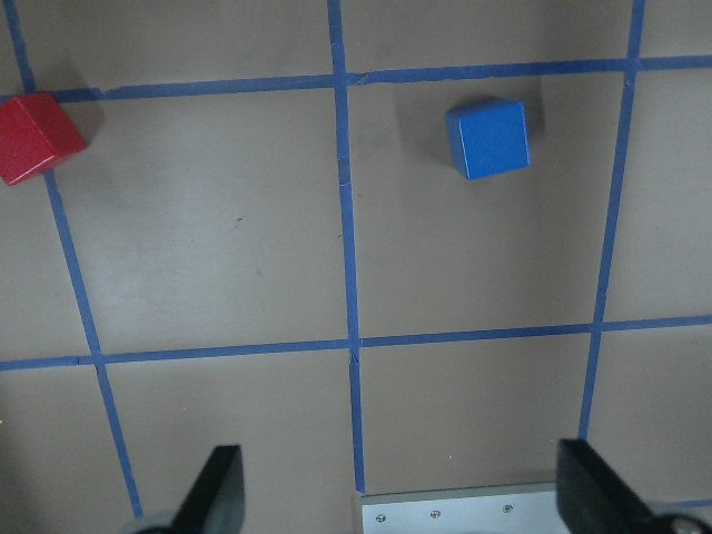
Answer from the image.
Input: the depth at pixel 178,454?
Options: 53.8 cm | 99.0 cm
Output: 53.8 cm
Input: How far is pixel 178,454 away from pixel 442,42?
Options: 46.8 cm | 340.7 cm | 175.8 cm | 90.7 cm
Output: 46.8 cm
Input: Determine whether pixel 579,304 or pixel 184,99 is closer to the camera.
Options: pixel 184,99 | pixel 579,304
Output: pixel 184,99
